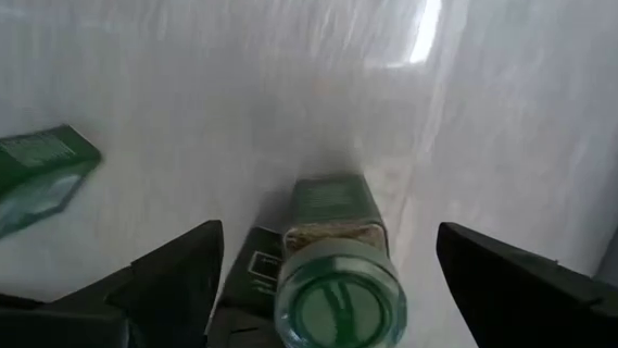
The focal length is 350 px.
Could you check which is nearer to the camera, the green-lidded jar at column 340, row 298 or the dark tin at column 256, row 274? green-lidded jar
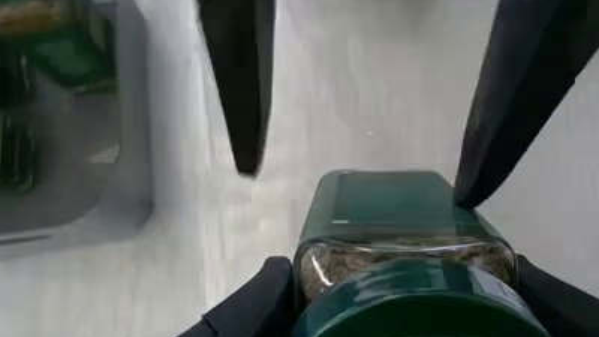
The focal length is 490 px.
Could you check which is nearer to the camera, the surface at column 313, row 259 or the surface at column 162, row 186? surface at column 313, row 259
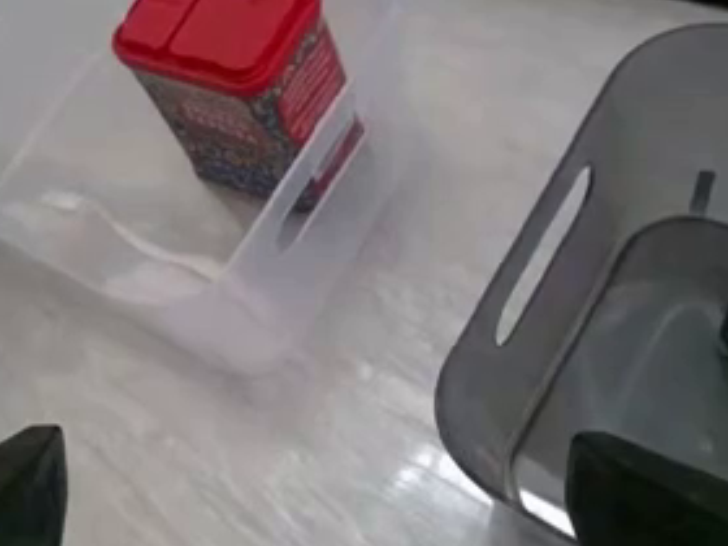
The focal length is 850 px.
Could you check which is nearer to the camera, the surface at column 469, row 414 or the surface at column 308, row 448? surface at column 469, row 414
